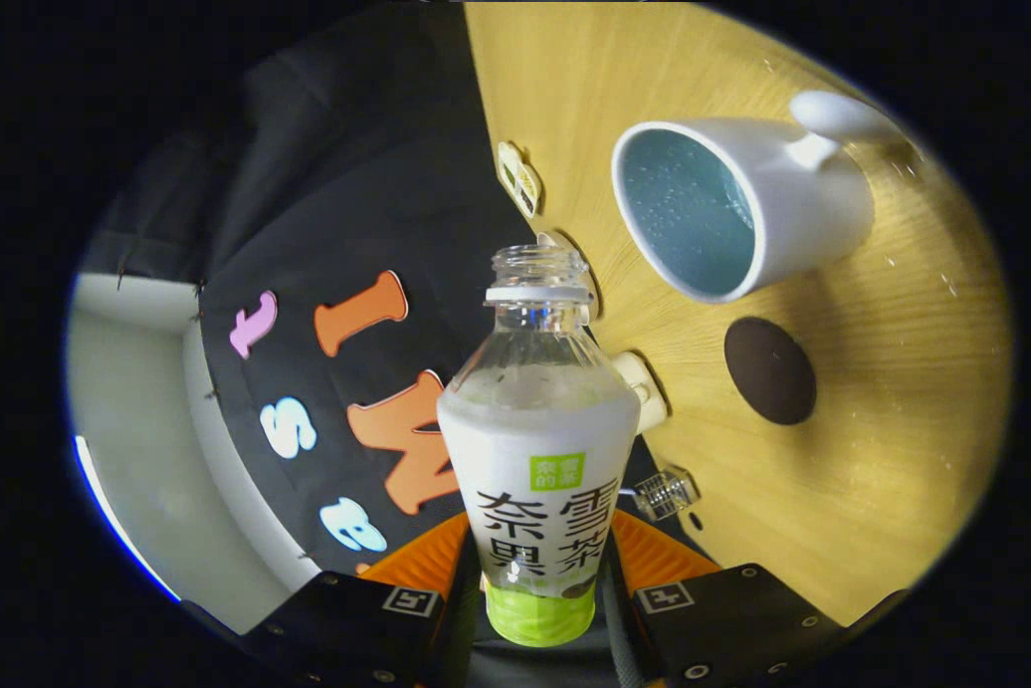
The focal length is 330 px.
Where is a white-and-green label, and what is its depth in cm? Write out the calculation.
Location: (539, 468)
Endpoints: (529, 475), (583, 470)
Size in the image = √((583 - 529)² + (475 - 470)²) = 54 px
Actual size ≈ 1.3 cm
Distance = focal length · actual size / size in the image = 330 · 1.3 / 54 = 7.9 cm
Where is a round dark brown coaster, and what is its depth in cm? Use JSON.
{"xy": [769, 370], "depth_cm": 18.1}
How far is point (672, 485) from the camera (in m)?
0.447
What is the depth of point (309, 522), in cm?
75.4
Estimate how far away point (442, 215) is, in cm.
71.1
